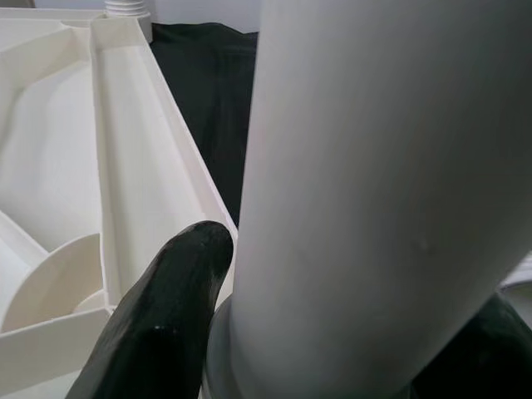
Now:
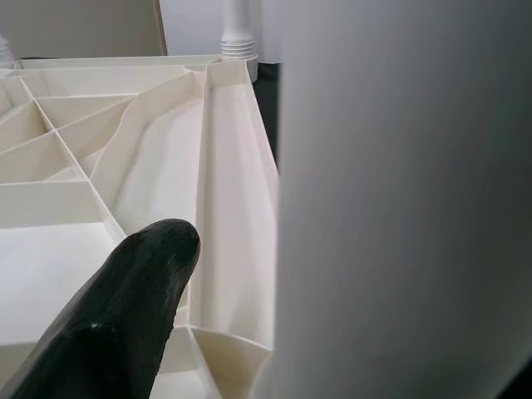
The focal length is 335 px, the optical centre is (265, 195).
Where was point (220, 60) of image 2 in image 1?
[105, 16]
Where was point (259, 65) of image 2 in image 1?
[154, 25]
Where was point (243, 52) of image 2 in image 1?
[131, 8]
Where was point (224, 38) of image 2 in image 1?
out of view
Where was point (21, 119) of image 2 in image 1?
out of view
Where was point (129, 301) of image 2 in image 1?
on the gripper
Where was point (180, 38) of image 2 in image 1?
out of view
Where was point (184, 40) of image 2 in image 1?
out of view
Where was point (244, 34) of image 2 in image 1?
out of view
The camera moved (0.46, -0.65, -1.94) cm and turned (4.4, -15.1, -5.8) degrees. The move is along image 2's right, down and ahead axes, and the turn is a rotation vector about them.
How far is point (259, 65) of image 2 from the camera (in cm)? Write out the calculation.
Match in image 1: (154, 25)
Lens distortion: small
With the camera's turn undone = (154, 25) rotated by (-4.4, 15.1, 5.8) degrees = (263, 57)
Disparity in y = 57 - 65 = -8 px, too small to triangulate
Estimated depth ≈ 49.4 cm
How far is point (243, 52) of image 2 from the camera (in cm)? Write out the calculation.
Match in image 1: (131, 8)
Lens distortion: small
With the camera's turn undone = (131, 8) rotated by (-4.4, 15.1, 5.8) degrees = (245, 43)
Disparity in y = 43 - 52 = -9 px, too small to triangulate
Estimated depth ≈ 45.8 cm
